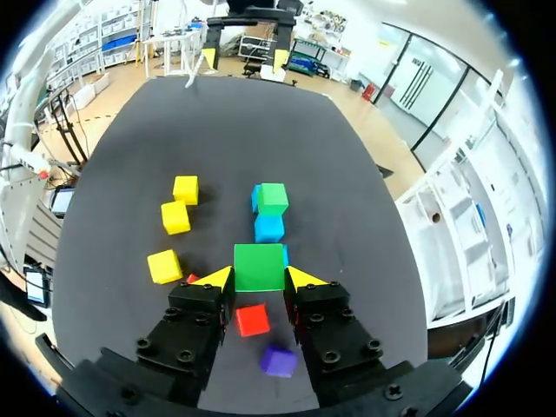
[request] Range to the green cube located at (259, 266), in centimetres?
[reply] 10.9 centimetres.
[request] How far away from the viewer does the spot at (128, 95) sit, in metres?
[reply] 1.599 metres.
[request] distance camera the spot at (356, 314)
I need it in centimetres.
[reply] 20.8 centimetres.
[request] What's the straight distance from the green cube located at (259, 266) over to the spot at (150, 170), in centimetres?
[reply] 25.6 centimetres.
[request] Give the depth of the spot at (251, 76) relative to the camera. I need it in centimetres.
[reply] 218.6 centimetres.
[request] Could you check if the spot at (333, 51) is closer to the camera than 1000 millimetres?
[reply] No.
